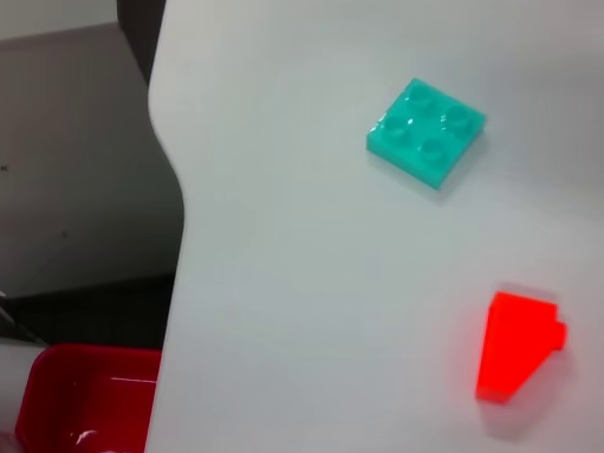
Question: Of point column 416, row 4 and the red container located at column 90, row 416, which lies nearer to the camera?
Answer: Point column 416, row 4 is in front.

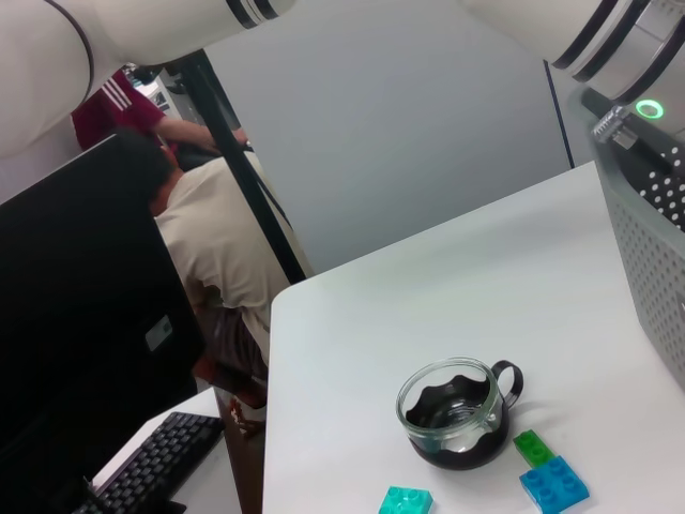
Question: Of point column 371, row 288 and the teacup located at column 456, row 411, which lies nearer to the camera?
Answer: The teacup located at column 456, row 411 is in front.

